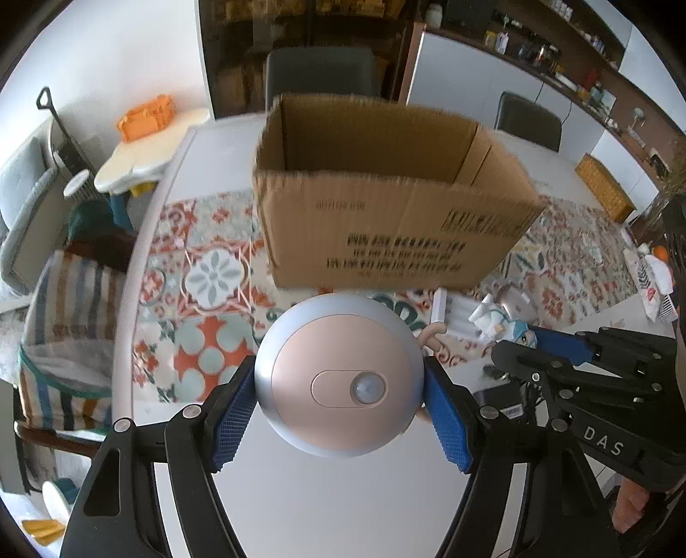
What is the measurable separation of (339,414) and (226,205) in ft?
1.108

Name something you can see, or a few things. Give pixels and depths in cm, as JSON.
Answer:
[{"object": "open cardboard box", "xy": [386, 228], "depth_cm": 18.9}, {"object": "round pink-and-silver sensor light", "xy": [341, 382], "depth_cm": 8.6}]

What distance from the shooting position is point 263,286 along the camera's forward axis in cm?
27.7

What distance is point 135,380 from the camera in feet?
0.690

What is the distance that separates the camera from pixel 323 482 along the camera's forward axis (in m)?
0.190

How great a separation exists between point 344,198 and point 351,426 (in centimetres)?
13.1

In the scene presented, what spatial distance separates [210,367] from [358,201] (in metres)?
0.205

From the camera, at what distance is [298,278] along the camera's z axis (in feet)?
0.832

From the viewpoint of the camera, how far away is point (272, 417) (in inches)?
3.53

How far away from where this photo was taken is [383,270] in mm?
243

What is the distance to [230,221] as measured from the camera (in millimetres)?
319

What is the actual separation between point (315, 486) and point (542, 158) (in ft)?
3.118

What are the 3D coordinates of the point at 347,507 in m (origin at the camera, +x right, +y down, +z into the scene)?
(0.007, 0.194, 0.179)

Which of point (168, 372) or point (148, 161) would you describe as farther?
point (148, 161)

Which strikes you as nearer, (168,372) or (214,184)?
(168,372)

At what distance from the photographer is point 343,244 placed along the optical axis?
0.206 metres

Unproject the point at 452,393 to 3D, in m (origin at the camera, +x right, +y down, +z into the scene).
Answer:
(0.039, 0.035, 0.081)

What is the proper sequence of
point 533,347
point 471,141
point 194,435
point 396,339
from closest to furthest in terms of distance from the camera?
point 194,435
point 396,339
point 533,347
point 471,141
